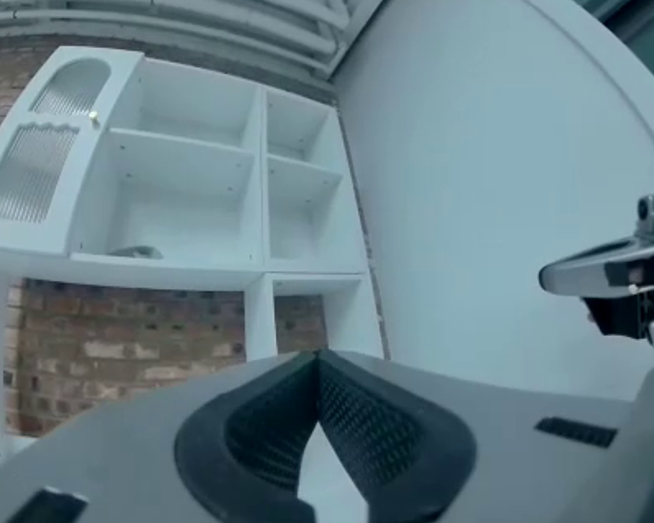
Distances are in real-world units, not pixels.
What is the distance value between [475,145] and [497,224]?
0.962 feet

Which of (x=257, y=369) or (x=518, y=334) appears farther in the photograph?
(x=518, y=334)

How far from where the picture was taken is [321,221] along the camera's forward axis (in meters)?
0.896

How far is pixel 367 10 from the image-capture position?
1.047 metres

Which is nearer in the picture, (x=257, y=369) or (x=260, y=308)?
(x=257, y=369)

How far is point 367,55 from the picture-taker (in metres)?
1.220

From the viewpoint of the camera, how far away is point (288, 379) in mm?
92

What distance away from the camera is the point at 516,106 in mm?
604

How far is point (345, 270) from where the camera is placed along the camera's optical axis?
0.661 meters

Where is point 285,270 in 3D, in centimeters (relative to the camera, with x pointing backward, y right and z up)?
(-57.2, -9.7, -2.2)

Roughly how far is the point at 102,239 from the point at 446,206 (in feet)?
3.638

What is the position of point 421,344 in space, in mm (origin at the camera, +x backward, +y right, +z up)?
(-937, 371, -331)

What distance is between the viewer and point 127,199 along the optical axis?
2.043 feet

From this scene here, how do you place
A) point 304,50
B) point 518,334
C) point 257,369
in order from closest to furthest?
point 257,369 < point 518,334 < point 304,50

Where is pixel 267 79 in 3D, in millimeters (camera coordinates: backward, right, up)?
(-1205, -348, 1060)

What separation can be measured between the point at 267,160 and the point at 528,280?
2.742ft

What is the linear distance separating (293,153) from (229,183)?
16.26 inches

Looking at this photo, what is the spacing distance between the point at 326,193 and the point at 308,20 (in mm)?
1370

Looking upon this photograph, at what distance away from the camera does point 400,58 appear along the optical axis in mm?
1008

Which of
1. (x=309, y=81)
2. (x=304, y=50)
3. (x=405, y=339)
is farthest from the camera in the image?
(x=309, y=81)

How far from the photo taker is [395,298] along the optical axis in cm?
106.6

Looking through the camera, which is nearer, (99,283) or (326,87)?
(99,283)

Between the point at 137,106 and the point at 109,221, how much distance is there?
40.3 centimetres
